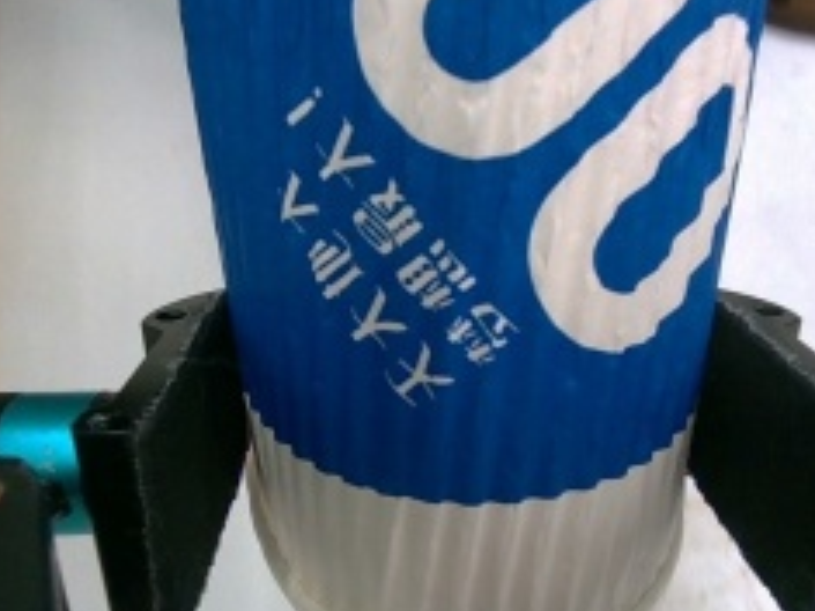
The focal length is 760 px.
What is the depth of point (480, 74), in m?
0.068
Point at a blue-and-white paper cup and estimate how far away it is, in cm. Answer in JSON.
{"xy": [469, 126], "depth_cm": 7.0}
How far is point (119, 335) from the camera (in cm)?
22.1
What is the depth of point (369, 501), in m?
0.089
